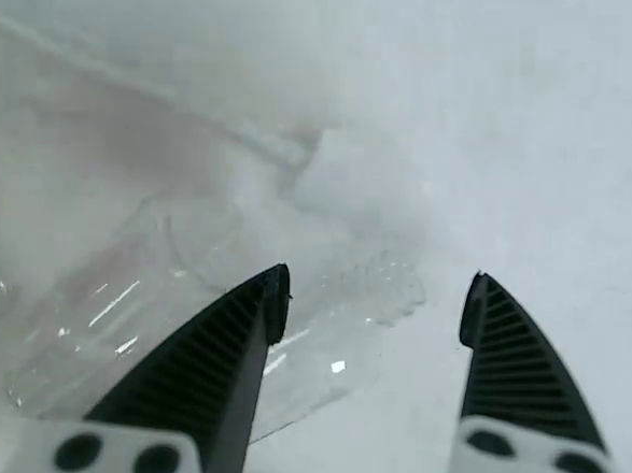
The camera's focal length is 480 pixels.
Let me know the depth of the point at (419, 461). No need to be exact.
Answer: Approximately 23 cm.
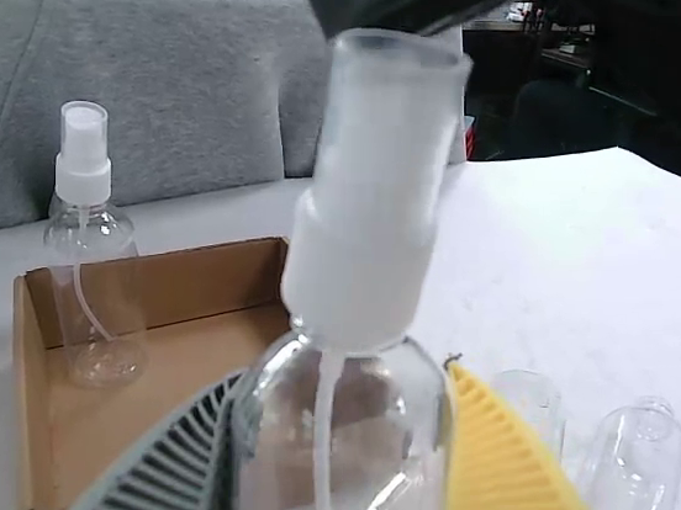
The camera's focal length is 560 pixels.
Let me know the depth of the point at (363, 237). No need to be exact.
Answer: Approximately 9 cm.
